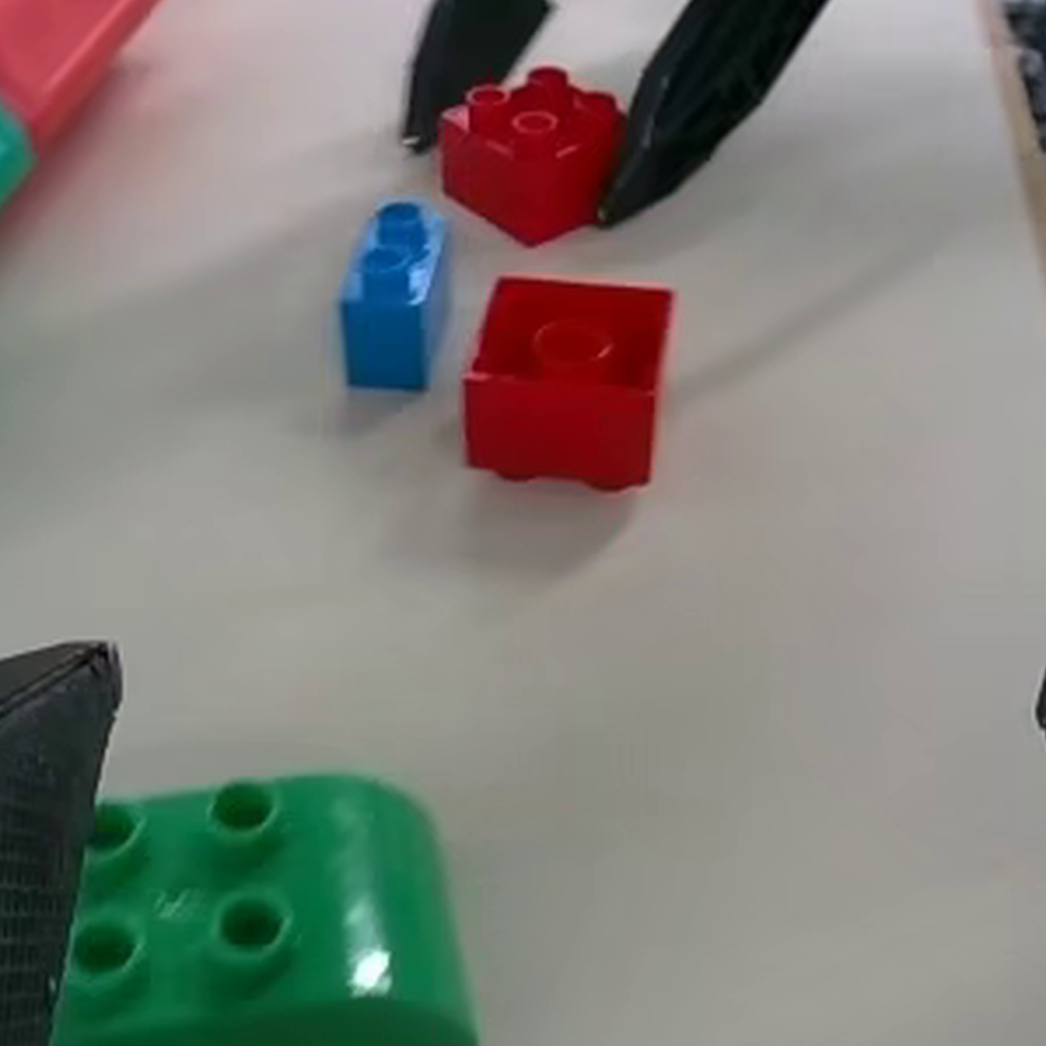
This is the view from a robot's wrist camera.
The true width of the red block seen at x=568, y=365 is three centimetres.
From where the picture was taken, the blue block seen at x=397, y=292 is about twenty-five centimetres away.
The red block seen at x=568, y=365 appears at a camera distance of twenty-three centimetres.
